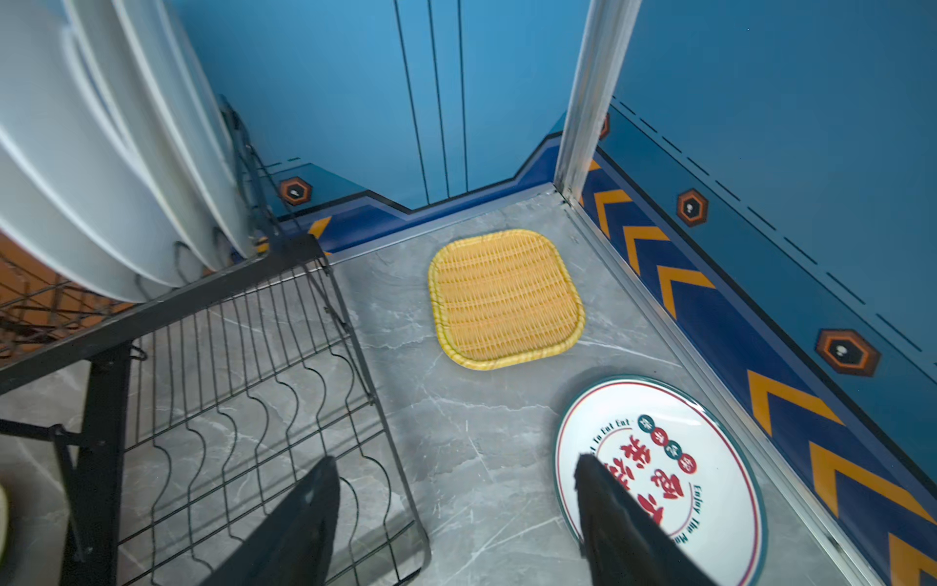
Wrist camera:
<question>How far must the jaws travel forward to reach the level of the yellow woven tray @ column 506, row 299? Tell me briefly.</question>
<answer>It's 35.7 cm.</answer>
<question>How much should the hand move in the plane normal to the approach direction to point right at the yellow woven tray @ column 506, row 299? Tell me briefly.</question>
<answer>The gripper should go 6.6 cm right and 14.0 cm down.</answer>
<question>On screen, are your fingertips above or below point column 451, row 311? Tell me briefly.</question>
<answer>The fingertips appear below point column 451, row 311 in the picture.</answer>
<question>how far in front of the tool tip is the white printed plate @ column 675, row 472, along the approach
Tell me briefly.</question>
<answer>About 17.2 cm along the axis.</answer>
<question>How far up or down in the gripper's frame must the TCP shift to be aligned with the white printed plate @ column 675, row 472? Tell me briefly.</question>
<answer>It's 23.8 cm down.</answer>
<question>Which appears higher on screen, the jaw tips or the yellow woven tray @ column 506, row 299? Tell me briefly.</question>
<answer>In the photo, the yellow woven tray @ column 506, row 299 appears higher than the jaw tips.</answer>
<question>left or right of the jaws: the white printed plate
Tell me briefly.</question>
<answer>Right.</answer>
